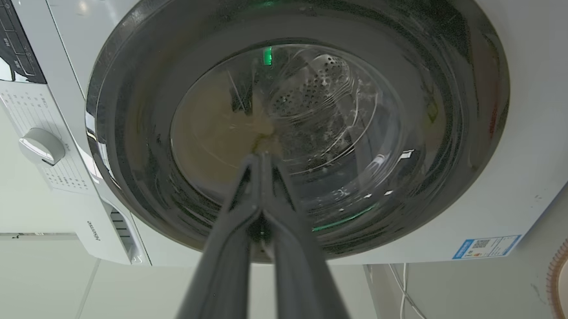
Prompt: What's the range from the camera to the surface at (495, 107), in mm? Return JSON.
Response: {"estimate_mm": 367}

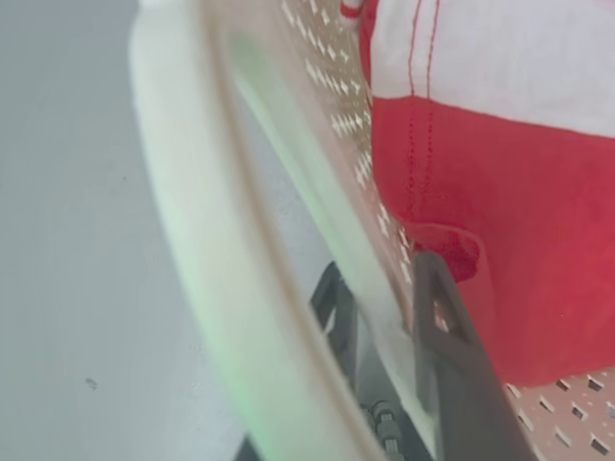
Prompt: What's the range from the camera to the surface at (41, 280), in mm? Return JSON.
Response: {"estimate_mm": 533}

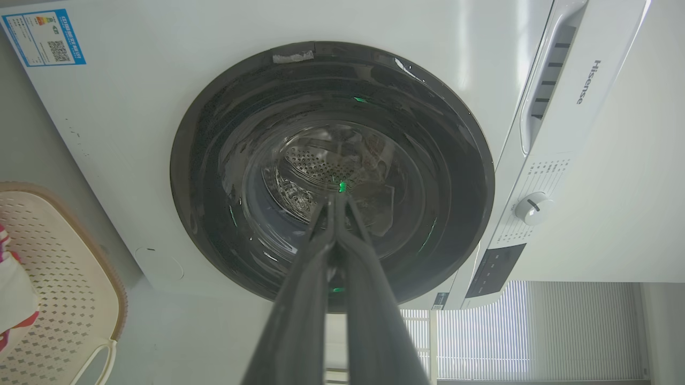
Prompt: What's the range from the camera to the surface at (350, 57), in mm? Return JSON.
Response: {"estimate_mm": 315}

